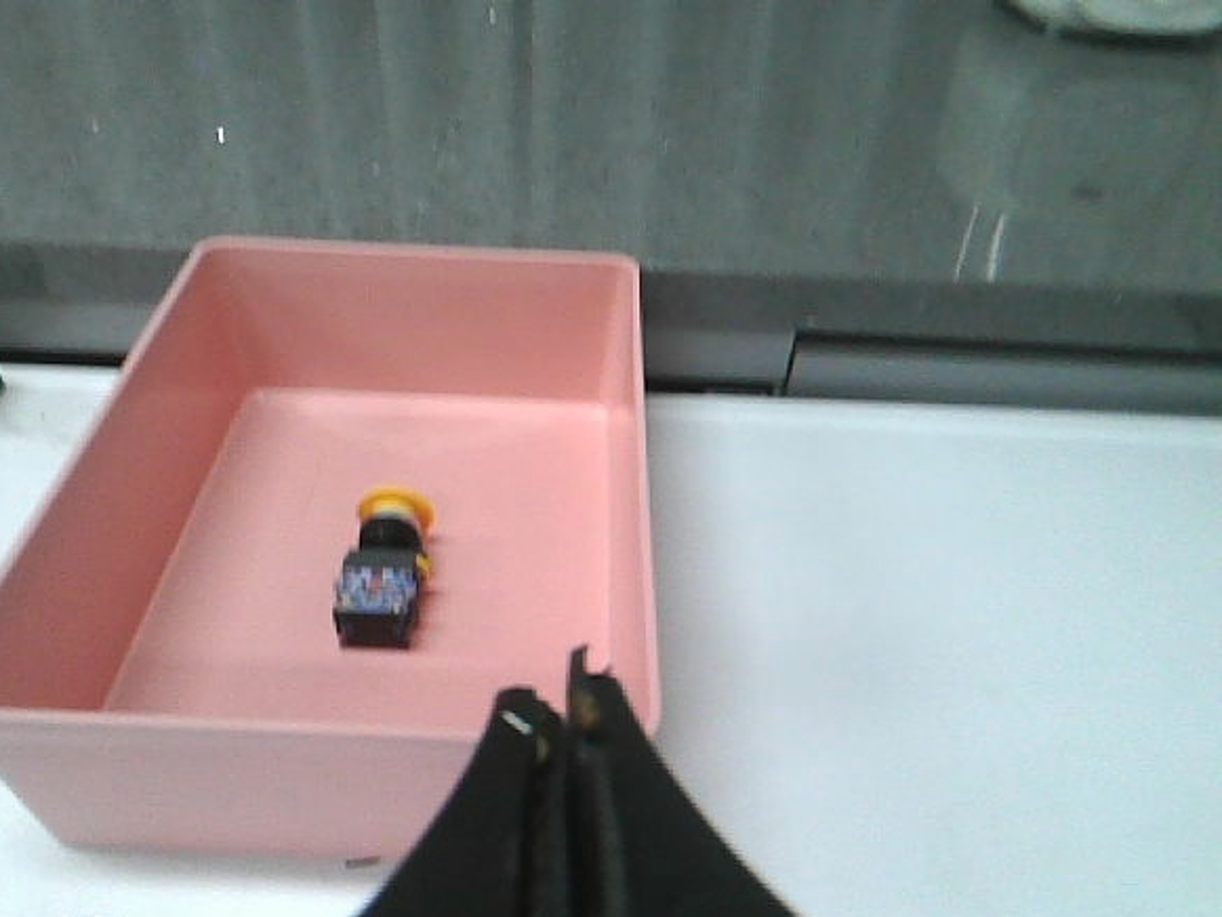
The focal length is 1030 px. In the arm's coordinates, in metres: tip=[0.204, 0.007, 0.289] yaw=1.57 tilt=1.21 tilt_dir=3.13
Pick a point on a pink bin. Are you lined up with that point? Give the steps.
Pink bin: at (129, 568)
Going straight down, the gripper lands: below the image
Gap right in the image ≈ -0.190 m
Gap up in the image ≈ 0.264 m
Image right, in the arm's axes = (cos(yaw), sin(yaw)) = (cos(1.57), sin(1.57)) = (0.001, 1.000)
Image up, in the arm's axes = (-sin(yaw), cos(yaw)) = (-1.000, 0.001)
Move = gap right × image right + gap up × image up = -0.190 × (0.001, 1.000) + 0.264 × (-1.000, 0.001) = (-0.264, -0.190) m
Target = tip + move = (0.204, 0.007) + (-0.264, -0.190) = (-0.060, -0.183) m
Distance to move = √((-0.264)² + (-0.190)²) = 0.325 m
Lined up (within 0.02 m)? 0.325 ≥ 0.02, so no
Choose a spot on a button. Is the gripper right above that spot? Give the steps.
Button: at (383, 573)
Going straight down, the gripper lands: below the image
Gap right in the image ≈ -0.076 m
Gap up in the image ≈ 0.263 m
Image right, in the arm's axes = (cos(yaw), sin(yaw)) = (cos(1.57), sin(1.57)) = (0.001, 1.000)
Image up, in the arm's axes = (-sin(yaw), cos(yaw)) = (-1.000, 0.001)
Move = gap right × image right + gap up × image up = -0.076 × (0.001, 1.000) + 0.263 × (-1.000, 0.001) = (-0.263, -0.076) m
Target = tip + move = (0.204, 0.007) + (-0.263, -0.076) = (-0.059, -0.069) m
Distance to move = √((-0.263)² + (-0.076)²) = 0.274 m
Lined up (within 0.02 m)? 0.274 ≥ 0.02, so no
